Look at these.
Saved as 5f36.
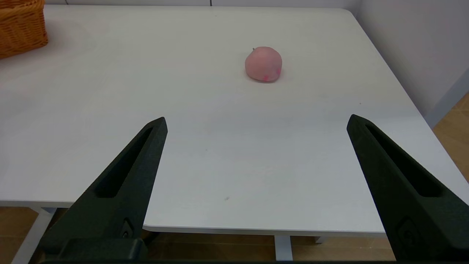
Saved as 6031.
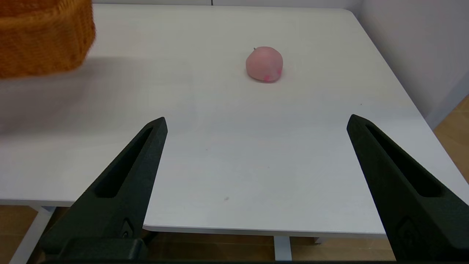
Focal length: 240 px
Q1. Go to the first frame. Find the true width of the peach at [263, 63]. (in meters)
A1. 0.064 meters

